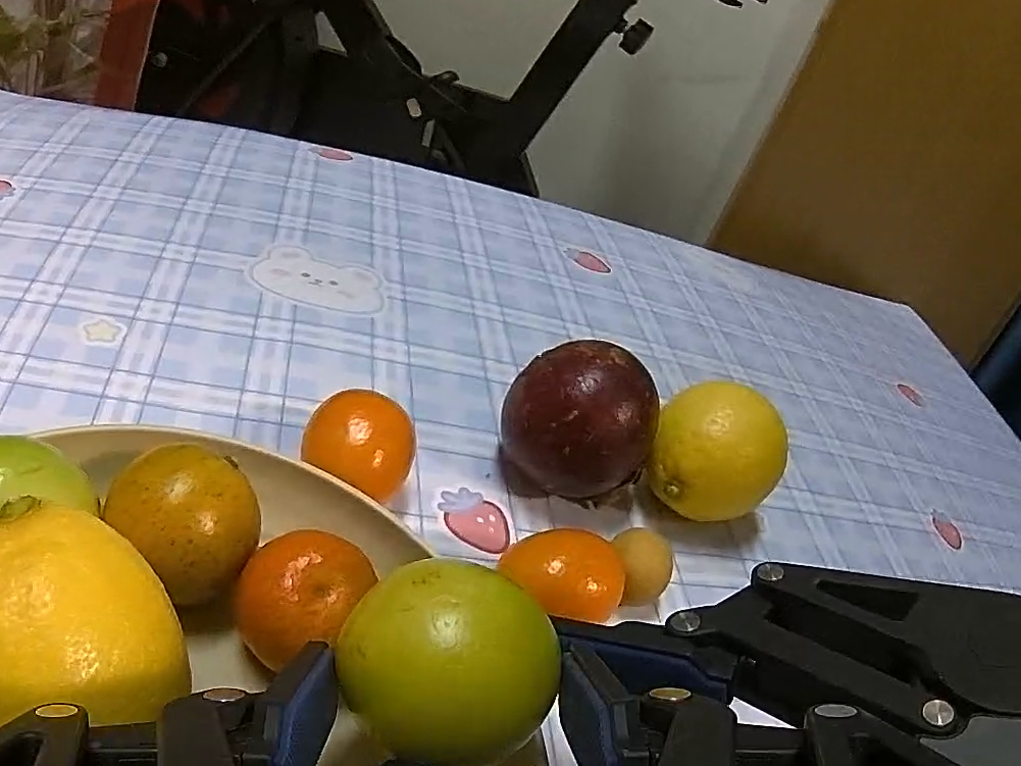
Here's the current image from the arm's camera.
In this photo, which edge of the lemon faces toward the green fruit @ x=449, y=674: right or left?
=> Right
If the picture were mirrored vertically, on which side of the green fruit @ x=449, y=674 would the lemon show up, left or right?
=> Left
